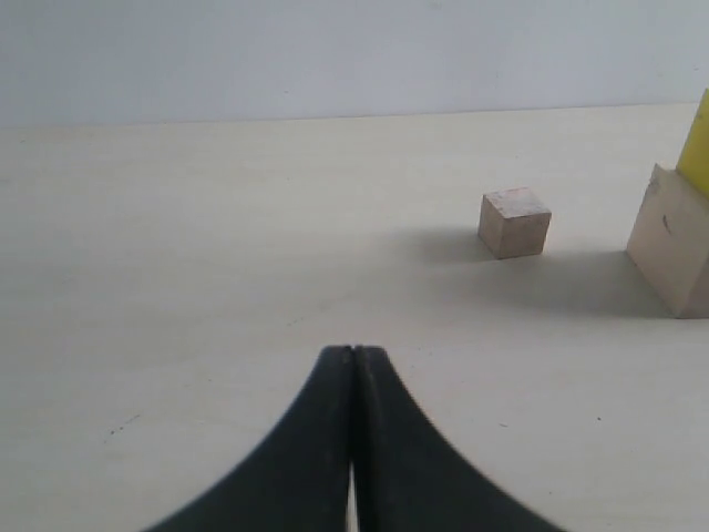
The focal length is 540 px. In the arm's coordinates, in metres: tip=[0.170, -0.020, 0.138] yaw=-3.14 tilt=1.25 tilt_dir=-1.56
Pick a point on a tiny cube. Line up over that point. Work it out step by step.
Tiny cube: pixel (514, 222)
Spot straight below the gripper: below the image
Offset right in the image ≈ 0.117 m
Offset up in the image ≈ 0.261 m
Image right, in the arm's axes = (cos(yaw), sin(yaw)) = (cos(-3.14), sin(-3.14)) = (-1.000, -0.002)
Image up, in the arm's axes = (-sin(yaw), cos(yaw)) = (0.002, -1.000)
Move = offset right × image right + offset up × image up = 0.117 × (-1.000, -0.002) + 0.261 × (0.002, -1.000) = (-0.116, -0.261) m
New position = tip + move = (0.170, -0.020) + (-0.116, -0.261) = (0.054, -0.281) m
Length of the move = √((-0.116)² + (-0.261)²) = 0.286 m
Lined up before moving (within 0.02 m)? 0.286 ≥ 0.02, so no
